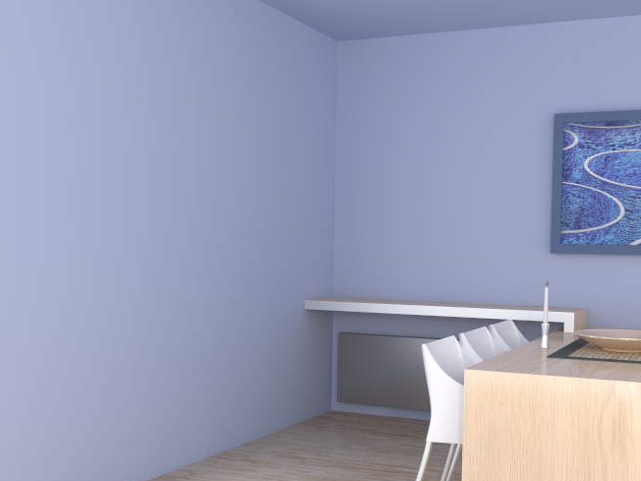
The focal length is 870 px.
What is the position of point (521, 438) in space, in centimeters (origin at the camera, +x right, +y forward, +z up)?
(81, 344, -79)

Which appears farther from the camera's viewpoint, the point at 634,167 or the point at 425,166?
the point at 425,166

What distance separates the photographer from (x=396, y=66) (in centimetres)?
621

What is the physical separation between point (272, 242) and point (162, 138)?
1275 mm

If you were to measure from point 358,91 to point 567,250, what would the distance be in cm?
189

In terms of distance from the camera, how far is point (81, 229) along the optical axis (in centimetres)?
400

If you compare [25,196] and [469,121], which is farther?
[469,121]

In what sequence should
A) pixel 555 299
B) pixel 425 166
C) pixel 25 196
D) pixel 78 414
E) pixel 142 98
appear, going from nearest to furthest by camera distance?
pixel 25 196
pixel 78 414
pixel 142 98
pixel 555 299
pixel 425 166

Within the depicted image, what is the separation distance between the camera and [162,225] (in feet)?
14.9

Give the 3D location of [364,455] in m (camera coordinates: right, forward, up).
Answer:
(0.25, 5.00, -1.25)

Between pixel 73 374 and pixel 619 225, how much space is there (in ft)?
11.3

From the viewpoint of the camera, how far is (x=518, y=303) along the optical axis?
5.80m

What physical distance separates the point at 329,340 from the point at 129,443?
7.58 feet

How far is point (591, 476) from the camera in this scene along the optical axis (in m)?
3.32

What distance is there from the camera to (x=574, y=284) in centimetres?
564

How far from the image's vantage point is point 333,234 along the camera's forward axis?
6.40 meters

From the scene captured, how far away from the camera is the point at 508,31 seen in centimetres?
586

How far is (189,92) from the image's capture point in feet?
15.6

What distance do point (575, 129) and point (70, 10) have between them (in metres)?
3.21

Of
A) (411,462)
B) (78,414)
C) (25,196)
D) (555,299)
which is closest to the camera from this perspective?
(25,196)

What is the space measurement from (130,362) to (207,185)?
114cm

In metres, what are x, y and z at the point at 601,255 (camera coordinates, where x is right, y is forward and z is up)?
(1.81, 5.57, -0.09)

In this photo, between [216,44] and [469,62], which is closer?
[216,44]
